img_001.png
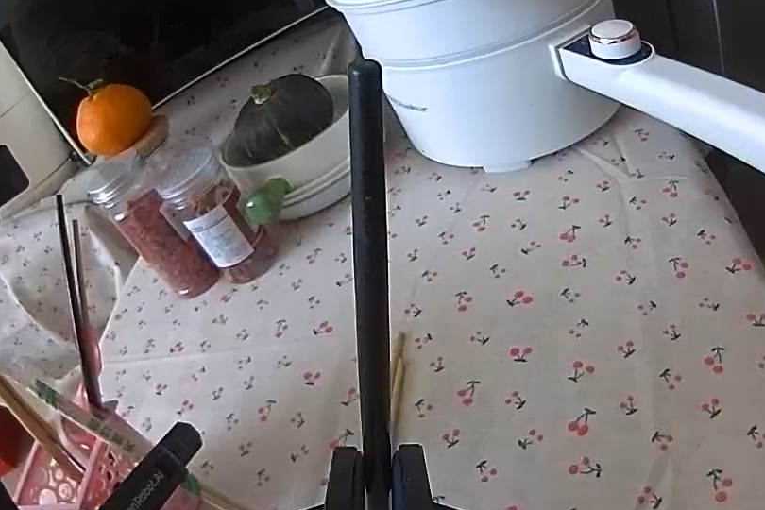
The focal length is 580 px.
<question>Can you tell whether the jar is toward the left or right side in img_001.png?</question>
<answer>Left.</answer>
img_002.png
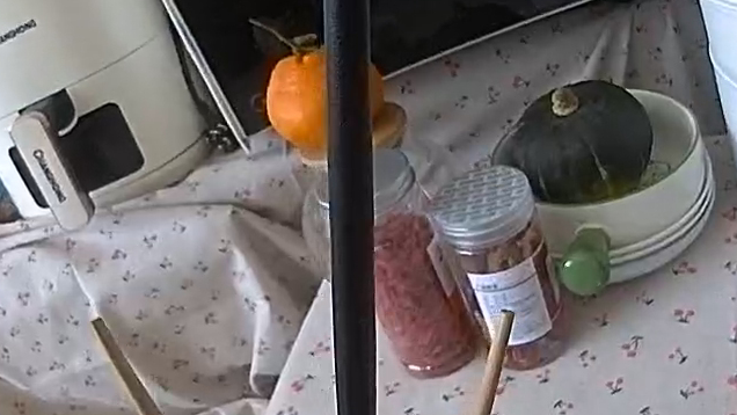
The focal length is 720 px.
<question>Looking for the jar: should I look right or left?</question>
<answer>Right.</answer>
